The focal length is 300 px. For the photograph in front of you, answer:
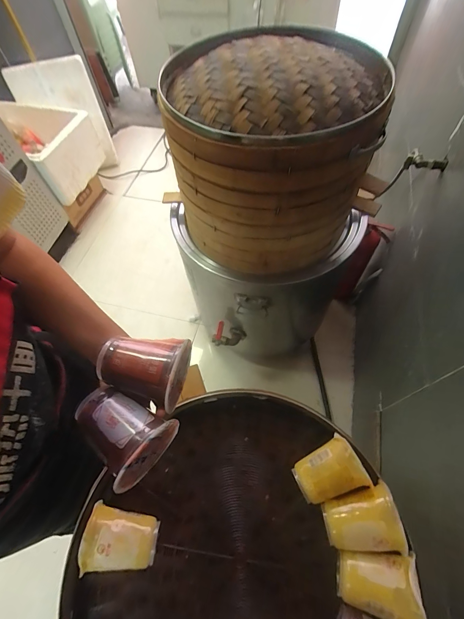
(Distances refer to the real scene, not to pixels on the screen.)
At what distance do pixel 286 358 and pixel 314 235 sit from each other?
0.733 meters

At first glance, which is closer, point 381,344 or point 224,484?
point 224,484

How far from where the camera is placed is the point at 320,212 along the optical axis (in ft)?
2.268

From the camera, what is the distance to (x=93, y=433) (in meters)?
0.322

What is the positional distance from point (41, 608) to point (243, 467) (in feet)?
3.802

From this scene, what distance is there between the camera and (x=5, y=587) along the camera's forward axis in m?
1.064

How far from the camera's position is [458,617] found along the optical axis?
0.483 meters

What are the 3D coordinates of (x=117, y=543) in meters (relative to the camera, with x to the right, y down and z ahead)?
(-0.160, 0.325, 0.414)

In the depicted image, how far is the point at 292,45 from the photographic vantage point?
0.684 m

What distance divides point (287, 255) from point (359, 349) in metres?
0.813

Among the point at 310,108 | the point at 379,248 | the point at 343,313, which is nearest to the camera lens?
the point at 310,108

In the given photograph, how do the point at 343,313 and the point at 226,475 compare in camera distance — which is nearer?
the point at 226,475

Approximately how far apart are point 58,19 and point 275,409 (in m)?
2.730

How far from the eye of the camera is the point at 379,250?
1.252m

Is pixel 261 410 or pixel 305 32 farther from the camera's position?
pixel 305 32

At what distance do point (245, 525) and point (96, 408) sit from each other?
330mm

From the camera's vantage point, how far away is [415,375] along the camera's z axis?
31.59 inches

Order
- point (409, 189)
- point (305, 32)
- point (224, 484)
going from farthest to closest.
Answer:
point (409, 189) → point (305, 32) → point (224, 484)

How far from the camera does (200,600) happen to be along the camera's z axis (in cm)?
43.8

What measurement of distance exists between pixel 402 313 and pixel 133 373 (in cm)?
100.6

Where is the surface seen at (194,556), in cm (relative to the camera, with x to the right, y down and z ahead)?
(-5.8, 38.2, 46.1)

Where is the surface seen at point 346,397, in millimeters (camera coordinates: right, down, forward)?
(480, 369, 1250)

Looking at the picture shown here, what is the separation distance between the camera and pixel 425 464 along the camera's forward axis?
706 millimetres
